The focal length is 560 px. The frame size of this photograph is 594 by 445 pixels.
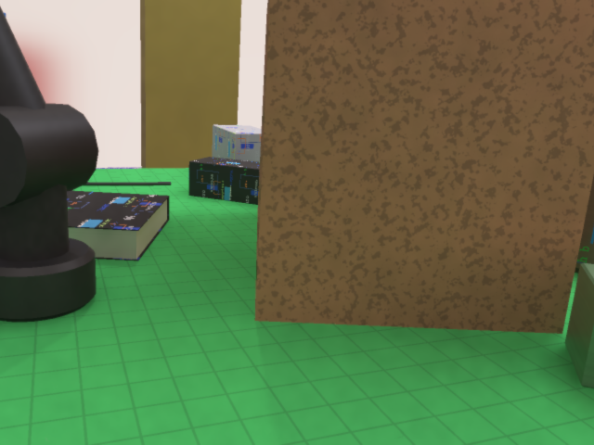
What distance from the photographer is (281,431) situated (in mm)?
250

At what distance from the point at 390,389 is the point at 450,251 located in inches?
4.17

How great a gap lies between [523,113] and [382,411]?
0.629 feet

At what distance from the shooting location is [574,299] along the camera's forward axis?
349 mm

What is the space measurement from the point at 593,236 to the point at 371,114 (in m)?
0.268

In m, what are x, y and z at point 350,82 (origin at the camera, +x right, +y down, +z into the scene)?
(0.031, -0.081, 0.328)

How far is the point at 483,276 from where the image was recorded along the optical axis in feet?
1.192

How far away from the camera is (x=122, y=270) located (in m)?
0.435

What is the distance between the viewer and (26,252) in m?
0.337

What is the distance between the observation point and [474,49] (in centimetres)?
32.8

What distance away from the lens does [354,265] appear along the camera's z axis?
0.356 meters

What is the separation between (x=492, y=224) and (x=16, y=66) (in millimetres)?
306

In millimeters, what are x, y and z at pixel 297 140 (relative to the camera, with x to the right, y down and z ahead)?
(0, -49, 334)

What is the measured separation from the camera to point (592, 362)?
30.5 centimetres

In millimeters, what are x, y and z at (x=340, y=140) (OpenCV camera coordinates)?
(25, -49, 336)

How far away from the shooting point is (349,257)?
1.163 feet
